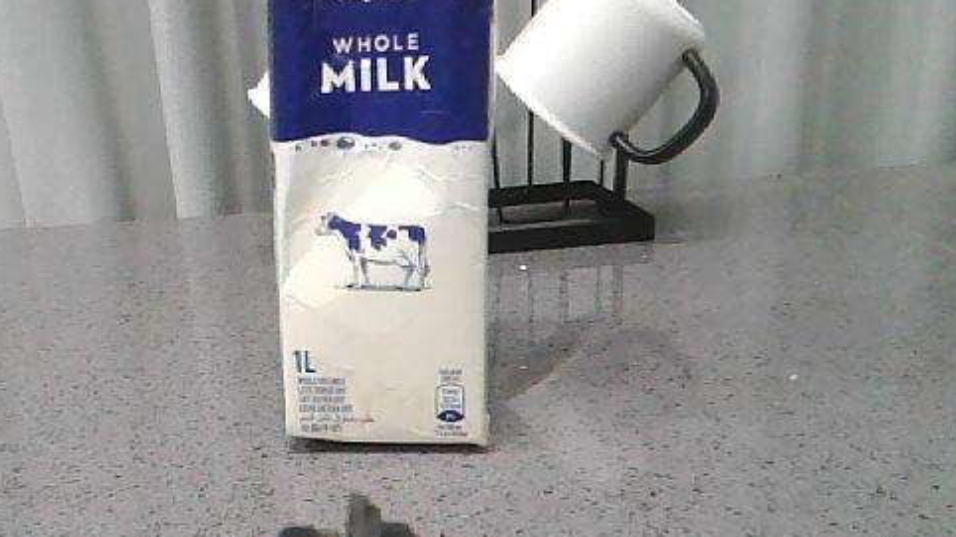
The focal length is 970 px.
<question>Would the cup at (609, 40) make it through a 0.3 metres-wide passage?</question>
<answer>yes</answer>
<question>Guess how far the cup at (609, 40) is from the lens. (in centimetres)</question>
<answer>53.3</answer>
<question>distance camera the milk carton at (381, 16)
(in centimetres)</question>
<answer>30.7</answer>
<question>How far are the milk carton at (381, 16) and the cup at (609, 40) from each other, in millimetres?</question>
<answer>271</answer>
